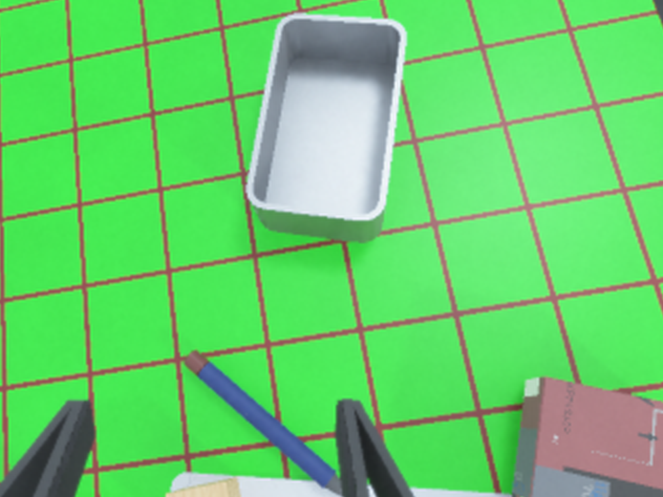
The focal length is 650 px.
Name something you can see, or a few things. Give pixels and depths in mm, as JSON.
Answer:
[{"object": "tray", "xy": [328, 126], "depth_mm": 413}, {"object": "marker", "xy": [263, 422], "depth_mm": 359}]

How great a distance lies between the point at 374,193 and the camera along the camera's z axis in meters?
0.401

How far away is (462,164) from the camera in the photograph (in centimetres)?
40.6

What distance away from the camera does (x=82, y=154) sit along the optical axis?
0.419m

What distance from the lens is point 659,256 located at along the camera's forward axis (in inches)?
15.27

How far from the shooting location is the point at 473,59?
42.4 cm

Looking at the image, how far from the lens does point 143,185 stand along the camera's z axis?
0.412 meters
